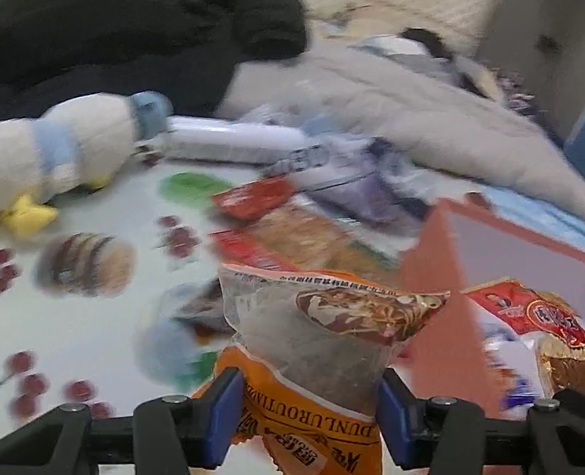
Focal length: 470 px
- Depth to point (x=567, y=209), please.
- 92.6 centimeters
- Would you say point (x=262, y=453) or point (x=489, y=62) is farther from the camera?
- point (x=489, y=62)
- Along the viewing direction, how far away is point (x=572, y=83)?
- 183.1 centimeters
